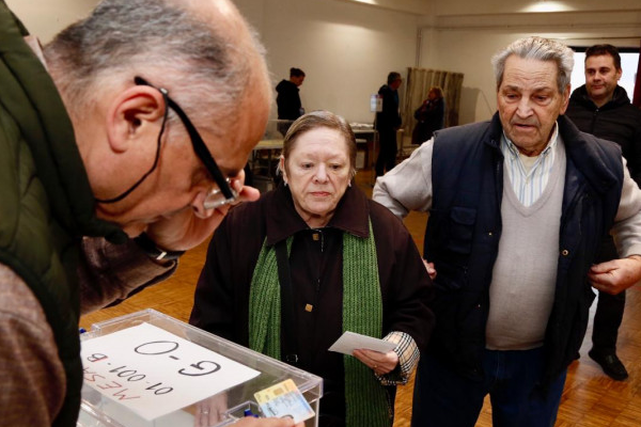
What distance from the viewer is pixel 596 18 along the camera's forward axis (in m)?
12.8

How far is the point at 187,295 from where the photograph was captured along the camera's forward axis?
4.57 meters

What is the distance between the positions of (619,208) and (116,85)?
5.96 feet

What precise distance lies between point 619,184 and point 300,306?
100cm

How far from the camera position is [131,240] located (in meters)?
1.00

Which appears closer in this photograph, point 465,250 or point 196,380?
point 196,380

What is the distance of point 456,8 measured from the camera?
14318 mm

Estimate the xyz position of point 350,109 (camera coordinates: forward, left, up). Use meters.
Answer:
(13.32, -0.60, 2.08)

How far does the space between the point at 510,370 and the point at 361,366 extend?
52 centimetres

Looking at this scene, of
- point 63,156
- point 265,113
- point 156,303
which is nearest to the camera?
point 63,156

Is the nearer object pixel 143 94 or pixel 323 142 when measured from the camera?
pixel 143 94

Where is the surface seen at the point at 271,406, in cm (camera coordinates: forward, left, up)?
(100, 8, -30)

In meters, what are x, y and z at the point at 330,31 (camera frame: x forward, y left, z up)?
(12.58, -0.18, 3.42)

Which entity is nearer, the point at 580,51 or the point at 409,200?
the point at 409,200

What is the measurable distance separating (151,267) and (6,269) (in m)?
0.50

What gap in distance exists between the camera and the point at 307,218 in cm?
186

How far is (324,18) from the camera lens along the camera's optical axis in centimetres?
1239

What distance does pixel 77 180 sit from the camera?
65 cm

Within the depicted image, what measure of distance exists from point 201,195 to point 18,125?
0.81 ft

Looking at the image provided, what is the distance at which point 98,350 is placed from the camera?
3.89ft

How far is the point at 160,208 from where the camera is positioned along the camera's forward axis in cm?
77

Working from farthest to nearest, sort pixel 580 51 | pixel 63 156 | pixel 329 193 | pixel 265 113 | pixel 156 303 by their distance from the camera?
pixel 580 51 → pixel 156 303 → pixel 329 193 → pixel 265 113 → pixel 63 156

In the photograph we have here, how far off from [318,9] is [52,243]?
12.2 metres
